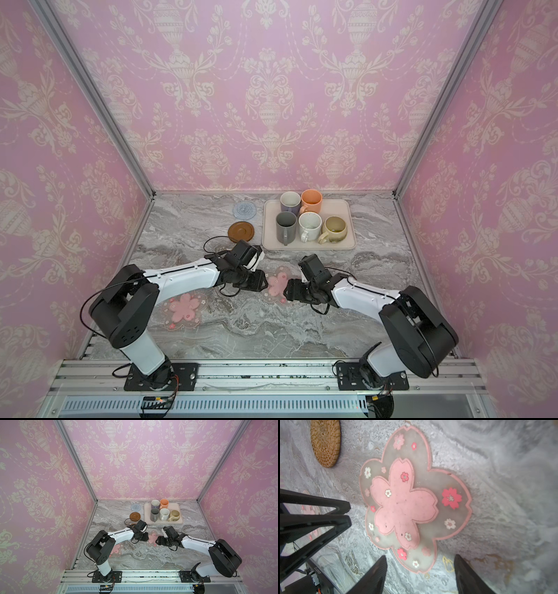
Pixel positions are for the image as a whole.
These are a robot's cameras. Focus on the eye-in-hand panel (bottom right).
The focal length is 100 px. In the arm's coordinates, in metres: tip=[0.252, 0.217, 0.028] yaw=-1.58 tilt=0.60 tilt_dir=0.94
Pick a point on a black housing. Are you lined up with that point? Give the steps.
Black housing: pixel (323, 578)
Going straight down, the gripper lands at: (427, 550)
Gap right in the picture ≈ -0.344 m
Gap up in the picture ≈ -0.184 m
Picture right, in the arm's axes = (cos(yaw), sin(yaw)) = (cos(-1.58), sin(-1.58)) = (-0.009, -1.000)
Picture up, in the arm's axes = (-sin(yaw), cos(yaw)) = (1.000, -0.009)
Move = gap right * picture right + gap up * picture up = -0.344 * (-0.009, -1.000) + (-0.184) * (1.000, -0.009) = (-0.181, 0.346) m
New position = tip + move = (0.252, 0.217) + (-0.181, 0.346) = (0.071, 0.563) m
Distance to move = sqrt((-0.181)^2 + 0.346^2) = 0.390 m
Lined up (within 0.02 m)? 0.390 >= 0.02, so no
